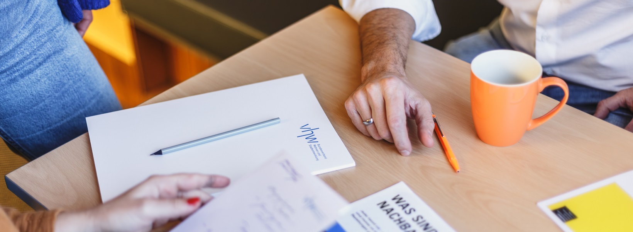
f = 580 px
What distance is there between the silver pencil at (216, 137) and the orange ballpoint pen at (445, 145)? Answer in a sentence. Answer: The estimated distance from the orange ballpoint pen at (445, 145) to the silver pencil at (216, 137) is 0.284 m.
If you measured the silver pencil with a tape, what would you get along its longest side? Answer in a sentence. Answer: The true length of the silver pencil, not its pixel size, is 0.167 m.
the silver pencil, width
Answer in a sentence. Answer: Side to side, the width of the silver pencil is about 0.006 m.
